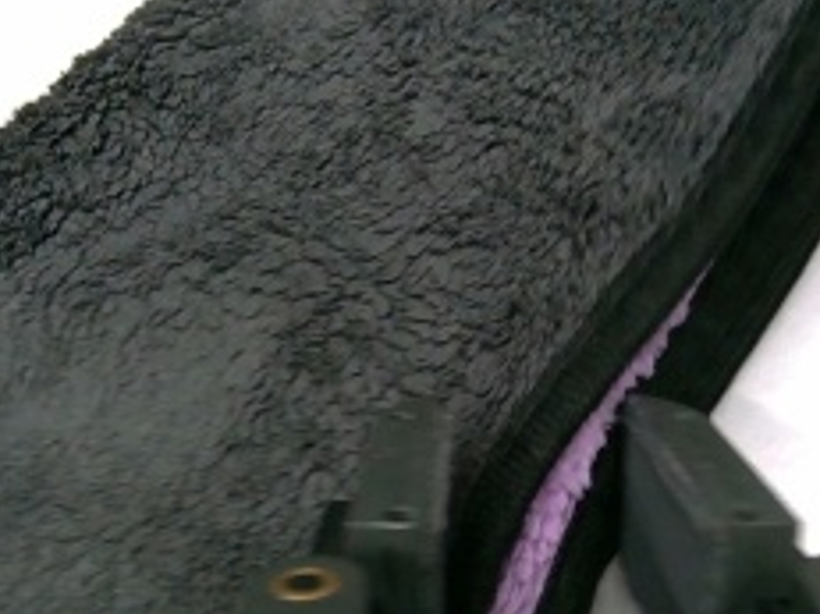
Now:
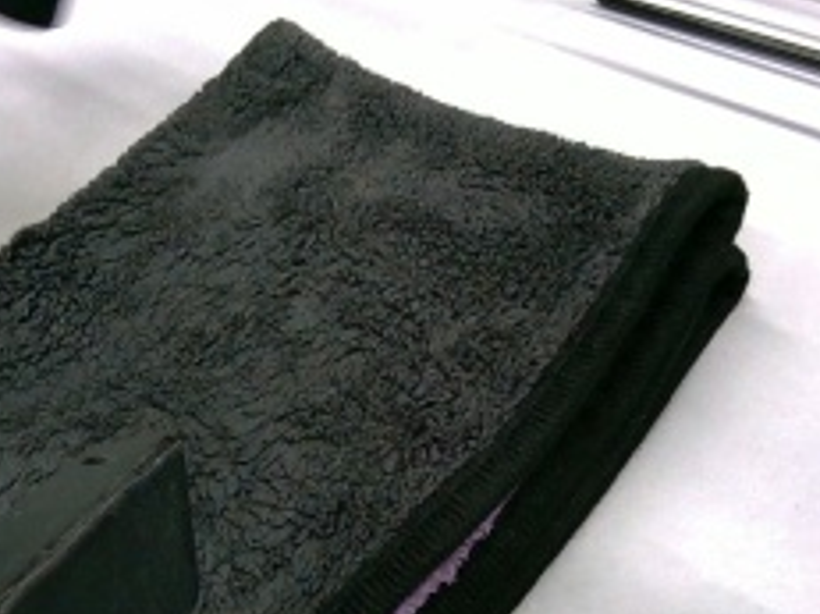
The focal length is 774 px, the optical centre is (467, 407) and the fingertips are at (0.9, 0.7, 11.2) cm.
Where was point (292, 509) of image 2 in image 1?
[455, 322]
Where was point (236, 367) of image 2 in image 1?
[359, 183]
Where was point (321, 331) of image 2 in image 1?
[450, 133]
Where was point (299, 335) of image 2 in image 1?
[426, 140]
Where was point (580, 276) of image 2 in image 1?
[754, 19]
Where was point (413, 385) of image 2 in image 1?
[572, 166]
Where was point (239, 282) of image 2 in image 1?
[344, 95]
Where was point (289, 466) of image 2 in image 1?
[442, 278]
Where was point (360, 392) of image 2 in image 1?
[509, 187]
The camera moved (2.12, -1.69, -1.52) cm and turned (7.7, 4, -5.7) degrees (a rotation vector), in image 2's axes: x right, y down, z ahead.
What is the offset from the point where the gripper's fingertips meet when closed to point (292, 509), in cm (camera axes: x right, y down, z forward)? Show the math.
In image 1: (455, 322)
Lens distortion: small
Without the rotation = (455, 322) rotated by (-7.7, -4, 5.7) degrees = (404, 423)
Shift in x = 404 - 292 = 112 px
Pixels from centre = 404 - 467 = -63 px
Depth = (focal length · move right - pixels from centre · move ahead) / shift = (774 · 2.12 - (-63) · (-1.52)) / 112 = (1640.88 - 95.76) / 112 = 1545.12 / 112 = 13.8 cm
Right of the camera = (x - centre x) · depth / focal length = (292 - 467) · 13.8 / 774 = -3.1 cm
Down from the camera = (y - centre y) · depth / focal length = (509 - 407) · 13.8 / 774 = 1.8 cm
From the fingertips = (right, down, depth) - fingertips = (-3.1, 1.8, 13.8) - (0.9, 0.7, 11.2) = (-4.0, 1.1, 2.6) cm
Between the fingers? no
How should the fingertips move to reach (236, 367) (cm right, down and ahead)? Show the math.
In image 1: (359, 183)
Lens distortion: small
Without the rotation = (359, 183) rotated by (-7.7, -4, 5.7) degrees = (325, 278)
Shift in x = 325 - 236 = 89 px
Pixels from centre = 325 - 467 = -142 px
Depth = (focal length · move right - pixels from centre · move ahead) / shift = (774 · 2.12 - (-142) · (-1.52)) / 89 = (1640.88 - 215.84) / 89 = 1425.04 / 89 = 16.0 cm
Right of the camera = (x - centre x) · depth / focal length = (236 - 467) · 16.0 / 774 = -4.8 cm
Down from the camera = (y - centre y) · depth / focal length = (367 - 407) · 16.0 / 774 = -0.8 cm
From the fingertips = (right, down, depth) - fingertips = (-4.8, -0.8, 16.0) - (0.9, 0.7, 11.2) = (-5.7, -1.5, 4.8) cm
Between the fingers? no
